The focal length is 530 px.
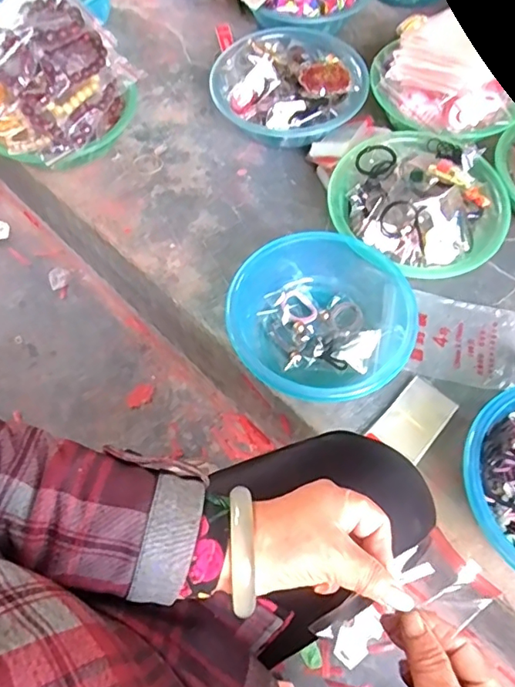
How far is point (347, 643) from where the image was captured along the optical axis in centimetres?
69.1

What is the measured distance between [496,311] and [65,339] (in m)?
0.676

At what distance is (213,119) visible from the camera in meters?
0.864

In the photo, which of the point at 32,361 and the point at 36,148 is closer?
the point at 36,148

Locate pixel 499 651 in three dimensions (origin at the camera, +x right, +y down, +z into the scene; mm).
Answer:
(307, 391, 673)

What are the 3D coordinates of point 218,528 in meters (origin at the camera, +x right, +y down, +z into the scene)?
(-0.023, 0.108, 0.310)

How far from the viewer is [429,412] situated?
0.645 meters

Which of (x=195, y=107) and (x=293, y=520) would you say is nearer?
(x=293, y=520)

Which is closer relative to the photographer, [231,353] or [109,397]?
[231,353]

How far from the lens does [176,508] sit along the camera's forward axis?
31.1cm

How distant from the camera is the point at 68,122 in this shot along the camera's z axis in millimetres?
731

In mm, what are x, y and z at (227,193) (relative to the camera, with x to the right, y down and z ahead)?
(-45, -229, 806)

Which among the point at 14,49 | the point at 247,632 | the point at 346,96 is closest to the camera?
the point at 247,632

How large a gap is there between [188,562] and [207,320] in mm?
441

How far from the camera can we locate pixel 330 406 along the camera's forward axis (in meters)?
0.651

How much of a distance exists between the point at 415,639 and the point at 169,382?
0.610 meters

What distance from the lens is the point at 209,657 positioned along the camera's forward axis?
1.075 feet

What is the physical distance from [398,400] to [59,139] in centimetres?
58.0

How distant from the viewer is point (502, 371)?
0.676 meters

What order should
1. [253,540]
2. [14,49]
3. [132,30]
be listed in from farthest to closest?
[132,30]
[14,49]
[253,540]

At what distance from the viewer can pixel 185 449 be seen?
820 mm

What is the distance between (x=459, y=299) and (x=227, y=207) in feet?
1.175

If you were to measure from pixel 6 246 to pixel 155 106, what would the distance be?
386 millimetres
